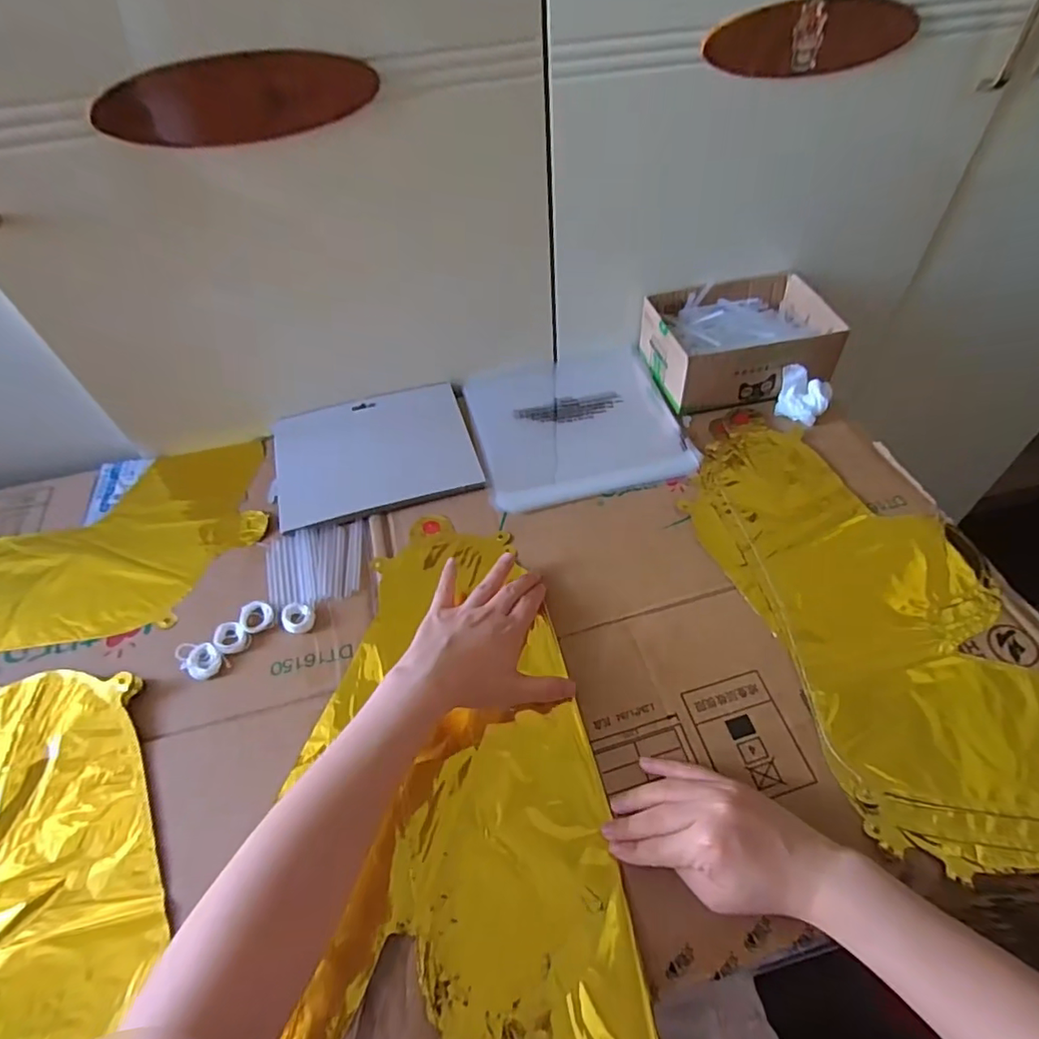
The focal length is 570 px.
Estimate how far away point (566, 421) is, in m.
0.61
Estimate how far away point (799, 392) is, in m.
0.59
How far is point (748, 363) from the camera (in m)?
0.61
